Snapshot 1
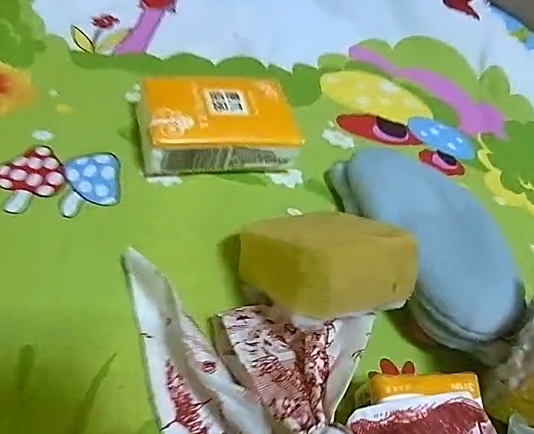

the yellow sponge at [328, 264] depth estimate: 155 millimeters
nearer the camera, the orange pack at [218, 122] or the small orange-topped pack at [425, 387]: the small orange-topped pack
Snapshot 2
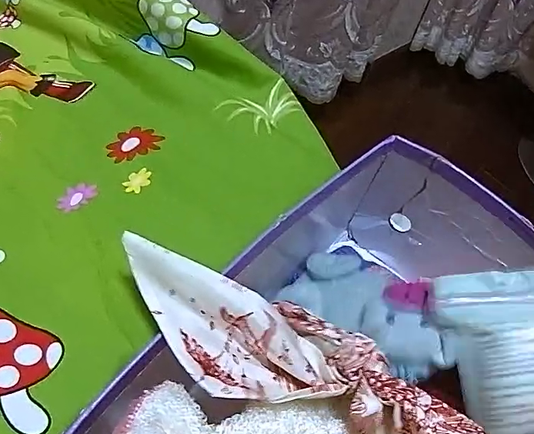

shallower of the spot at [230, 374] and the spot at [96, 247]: the spot at [230, 374]
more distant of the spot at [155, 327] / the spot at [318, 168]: the spot at [318, 168]
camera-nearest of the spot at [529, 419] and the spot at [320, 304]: the spot at [529, 419]
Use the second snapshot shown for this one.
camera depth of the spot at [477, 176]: 1305 millimeters
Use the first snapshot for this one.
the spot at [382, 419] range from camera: 153 millimeters
